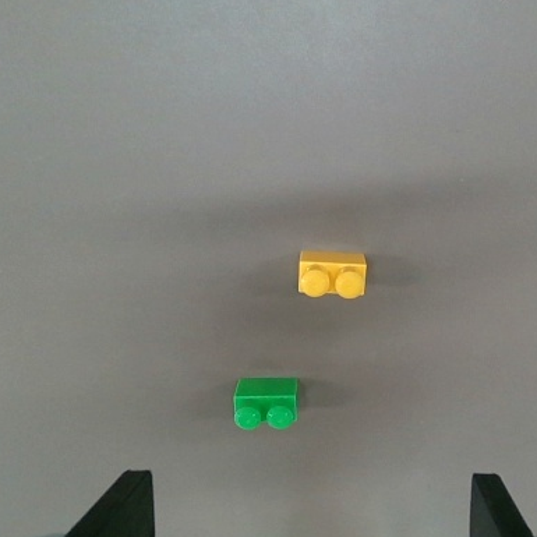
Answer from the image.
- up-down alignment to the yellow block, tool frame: up 42 mm
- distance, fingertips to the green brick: 394 mm
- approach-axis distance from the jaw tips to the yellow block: 331 mm
